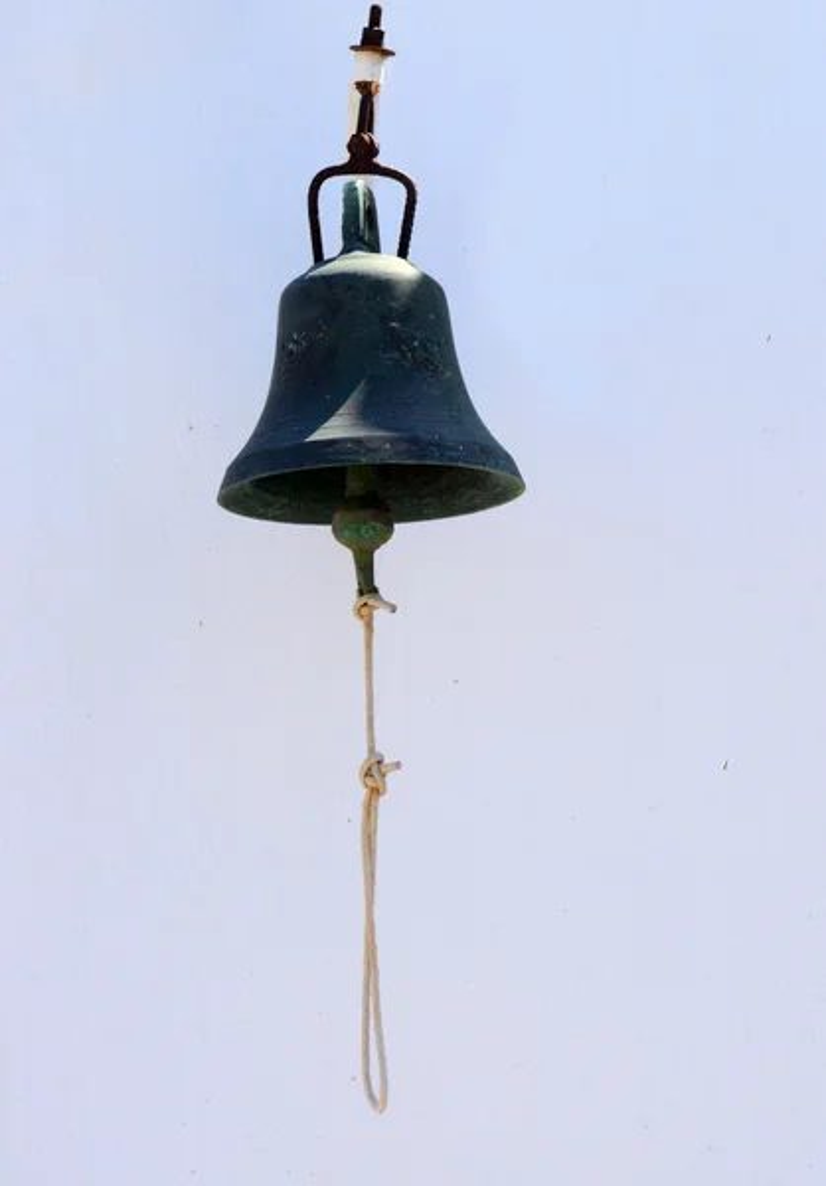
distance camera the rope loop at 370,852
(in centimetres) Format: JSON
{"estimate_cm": 179.8}
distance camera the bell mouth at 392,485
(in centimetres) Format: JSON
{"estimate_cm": 189.1}
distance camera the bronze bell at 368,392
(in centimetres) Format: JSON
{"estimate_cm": 170.3}
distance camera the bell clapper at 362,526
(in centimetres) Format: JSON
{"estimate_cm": 174.0}
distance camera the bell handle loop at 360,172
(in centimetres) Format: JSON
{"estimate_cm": 178.4}
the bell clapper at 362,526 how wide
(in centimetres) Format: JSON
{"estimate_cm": 4.8}
